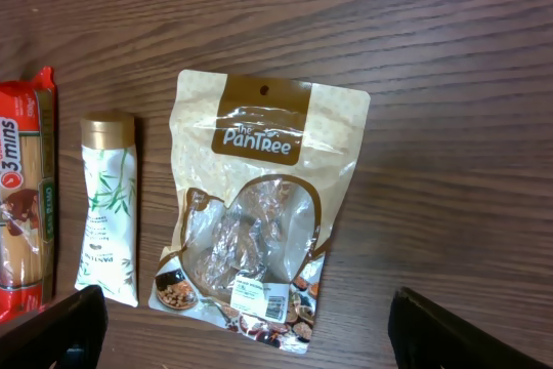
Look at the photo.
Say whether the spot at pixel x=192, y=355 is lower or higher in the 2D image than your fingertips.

lower

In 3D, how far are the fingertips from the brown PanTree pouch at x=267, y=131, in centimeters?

18.2 cm

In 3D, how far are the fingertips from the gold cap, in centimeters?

24.7 cm

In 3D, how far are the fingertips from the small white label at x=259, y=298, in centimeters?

20.0 cm

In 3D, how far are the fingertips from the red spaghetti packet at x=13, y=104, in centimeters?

34.7 cm

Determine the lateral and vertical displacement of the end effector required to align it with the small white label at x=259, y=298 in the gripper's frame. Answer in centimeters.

1.1 cm right, 13.7 cm down

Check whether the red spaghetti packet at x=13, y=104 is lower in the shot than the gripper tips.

no

